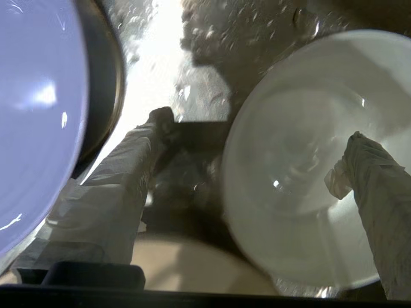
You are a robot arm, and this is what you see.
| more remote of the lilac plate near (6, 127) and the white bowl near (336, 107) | the white bowl |
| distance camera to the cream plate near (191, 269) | 0.15 m |
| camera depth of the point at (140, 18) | 0.14 m |
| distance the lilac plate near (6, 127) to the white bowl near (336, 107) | 0.16 m |
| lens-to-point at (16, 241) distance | 0.13 m |
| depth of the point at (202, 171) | 0.16 m |
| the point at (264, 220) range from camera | 0.15 m |
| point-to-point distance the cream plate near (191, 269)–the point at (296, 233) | 0.06 m |
